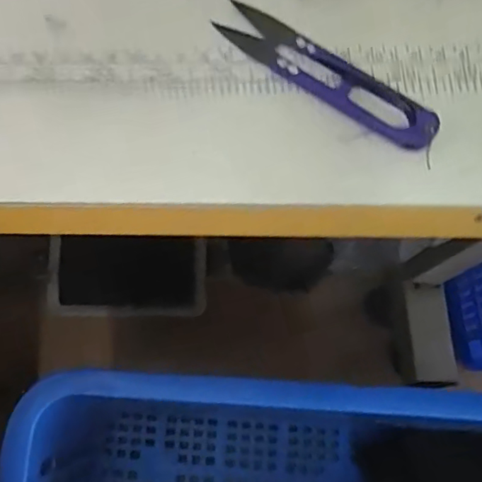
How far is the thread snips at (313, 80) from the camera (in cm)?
22.1
